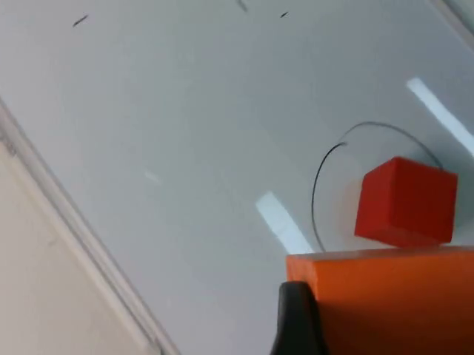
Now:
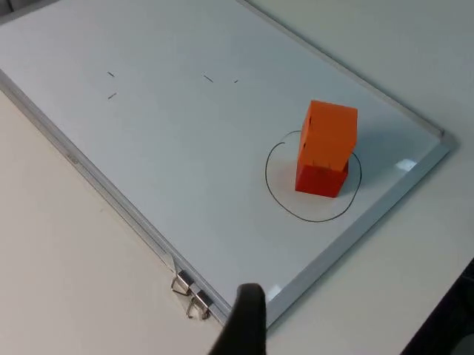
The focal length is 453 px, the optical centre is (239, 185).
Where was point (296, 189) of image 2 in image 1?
[355, 234]
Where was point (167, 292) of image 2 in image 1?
out of view
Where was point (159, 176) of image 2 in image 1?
[148, 191]
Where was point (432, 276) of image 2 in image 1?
out of view
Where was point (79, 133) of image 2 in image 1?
[20, 97]
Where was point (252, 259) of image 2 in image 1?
hidden
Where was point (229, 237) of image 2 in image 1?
[251, 309]
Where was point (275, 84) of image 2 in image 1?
[337, 34]
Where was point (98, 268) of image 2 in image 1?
[47, 351]
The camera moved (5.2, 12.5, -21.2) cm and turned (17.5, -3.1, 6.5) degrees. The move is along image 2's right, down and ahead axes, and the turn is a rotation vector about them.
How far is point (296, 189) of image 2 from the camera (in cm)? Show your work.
Same point in image 1: (355, 234)
Lens distortion: small
With the camera's turn undone = (355, 234) rotated by (-17.5, 3.1, -6.5) degrees = (406, 368)
Shift in y = 368 - 189 = 179 px
Pixels from centre = 368 - 185 = 183 px
Depth = (focal length × move down - pixels from centre × move ahead) / shift = (453 × 12.5 - 183 × (-21.2)) / 179 = (5662.5 - (-3879.6)) / 179 = 9542.1 / 179 = 53.3 cm
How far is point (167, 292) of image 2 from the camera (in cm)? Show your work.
Same point in image 1: out of view, so can't triangulate
Depth ≈ 46.3 cm
